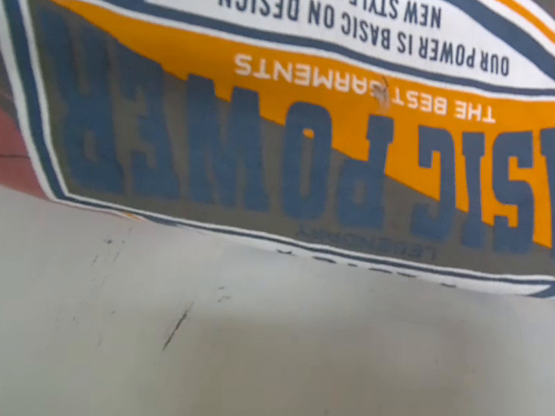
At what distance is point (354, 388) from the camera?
14.7 cm

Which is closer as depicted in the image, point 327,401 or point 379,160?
point 379,160

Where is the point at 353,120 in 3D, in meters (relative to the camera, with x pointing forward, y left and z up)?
(0.119, -0.020, 0.021)

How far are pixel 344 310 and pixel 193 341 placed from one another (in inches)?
1.93

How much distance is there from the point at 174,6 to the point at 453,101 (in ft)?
0.233

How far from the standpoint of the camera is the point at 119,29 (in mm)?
121

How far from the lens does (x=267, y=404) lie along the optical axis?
0.151m

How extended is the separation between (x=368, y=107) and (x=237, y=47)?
0.112ft

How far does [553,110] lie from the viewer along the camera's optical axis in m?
0.115

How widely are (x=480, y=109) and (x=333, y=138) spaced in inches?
1.64

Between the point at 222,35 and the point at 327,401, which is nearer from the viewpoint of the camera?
the point at 222,35

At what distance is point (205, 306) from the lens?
0.554 ft

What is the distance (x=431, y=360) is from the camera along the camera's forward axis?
5.72 inches

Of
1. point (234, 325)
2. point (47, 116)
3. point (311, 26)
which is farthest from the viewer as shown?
point (234, 325)

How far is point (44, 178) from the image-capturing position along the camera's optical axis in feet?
0.494

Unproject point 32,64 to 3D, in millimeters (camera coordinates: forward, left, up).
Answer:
(131, 54, 32)

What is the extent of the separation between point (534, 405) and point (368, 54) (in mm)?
115

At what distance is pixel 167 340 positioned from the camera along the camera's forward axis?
167 mm

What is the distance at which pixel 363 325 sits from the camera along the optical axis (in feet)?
0.508

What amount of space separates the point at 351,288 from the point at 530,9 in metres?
0.103

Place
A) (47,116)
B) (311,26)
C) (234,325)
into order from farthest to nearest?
(234,325), (47,116), (311,26)

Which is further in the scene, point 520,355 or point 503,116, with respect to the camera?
point 520,355

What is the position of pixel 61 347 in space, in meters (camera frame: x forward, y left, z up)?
(0.173, 0.064, -0.041)
